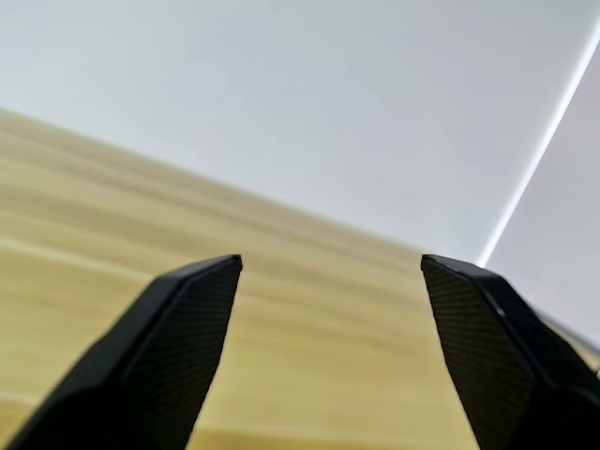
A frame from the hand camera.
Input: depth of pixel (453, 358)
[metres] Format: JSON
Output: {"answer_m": 0.078}
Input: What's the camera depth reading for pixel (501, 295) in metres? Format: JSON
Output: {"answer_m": 0.065}
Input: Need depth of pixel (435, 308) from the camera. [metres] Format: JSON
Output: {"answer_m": 0.089}
